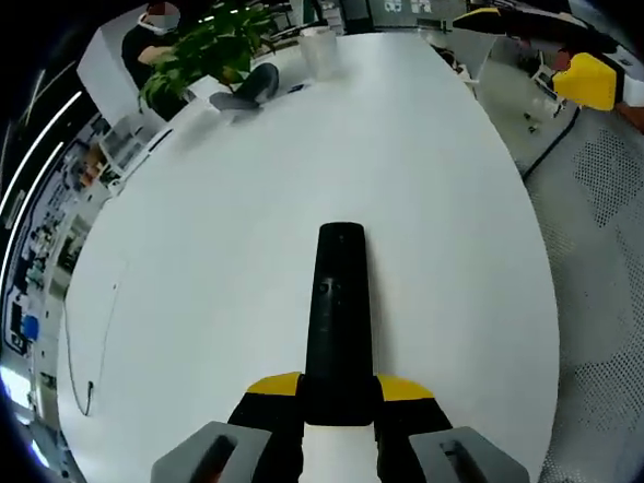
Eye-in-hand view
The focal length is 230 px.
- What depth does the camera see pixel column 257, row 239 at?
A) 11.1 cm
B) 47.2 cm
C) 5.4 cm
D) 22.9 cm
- D
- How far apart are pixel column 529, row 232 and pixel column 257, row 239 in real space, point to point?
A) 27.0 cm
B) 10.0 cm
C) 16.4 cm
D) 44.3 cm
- A
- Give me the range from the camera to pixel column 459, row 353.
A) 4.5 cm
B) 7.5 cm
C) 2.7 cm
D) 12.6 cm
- D
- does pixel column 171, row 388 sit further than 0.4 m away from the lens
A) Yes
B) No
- B
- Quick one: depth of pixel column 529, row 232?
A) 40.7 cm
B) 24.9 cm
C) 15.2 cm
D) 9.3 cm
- C
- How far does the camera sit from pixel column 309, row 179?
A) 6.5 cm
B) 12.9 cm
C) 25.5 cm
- C
